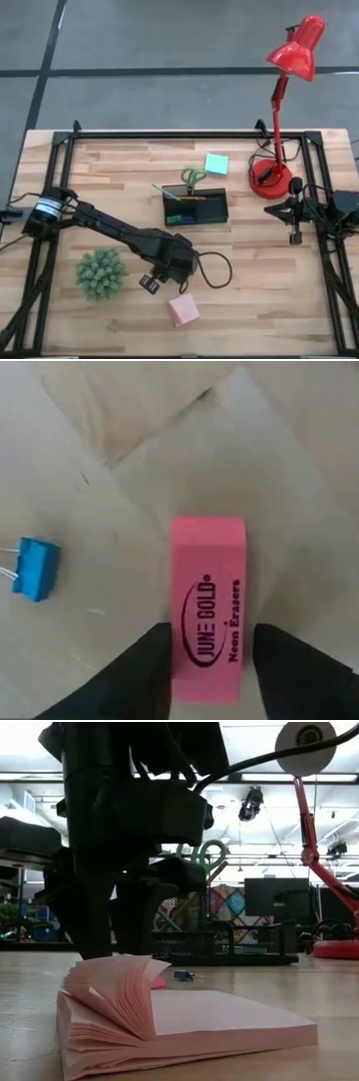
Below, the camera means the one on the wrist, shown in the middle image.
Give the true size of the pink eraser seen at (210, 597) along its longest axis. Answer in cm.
5.1 centimeters
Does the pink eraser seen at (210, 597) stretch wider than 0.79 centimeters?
yep
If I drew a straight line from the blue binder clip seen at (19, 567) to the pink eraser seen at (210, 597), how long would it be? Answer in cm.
5.2 centimeters
